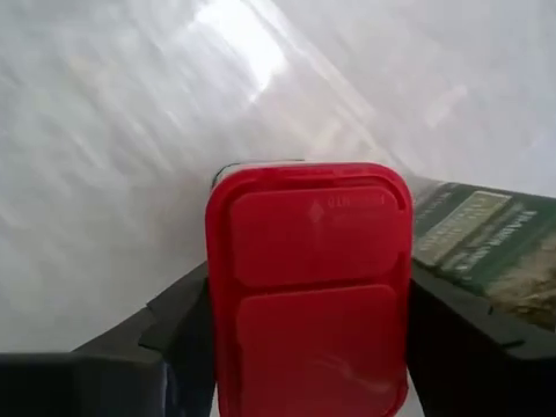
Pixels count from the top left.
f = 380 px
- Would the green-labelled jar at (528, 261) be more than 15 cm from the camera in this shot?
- Nope.
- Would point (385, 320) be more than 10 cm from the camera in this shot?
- Nope.
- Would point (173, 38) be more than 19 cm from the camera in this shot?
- Nope.
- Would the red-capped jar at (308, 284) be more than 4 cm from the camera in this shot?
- Yep.
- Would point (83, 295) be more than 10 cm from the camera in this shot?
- Yep.
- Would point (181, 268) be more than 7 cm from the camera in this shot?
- Yep.
